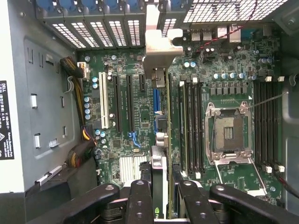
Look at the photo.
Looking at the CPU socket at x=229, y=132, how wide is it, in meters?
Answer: 0.078 m.
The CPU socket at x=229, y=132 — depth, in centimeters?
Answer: 29.8 cm.
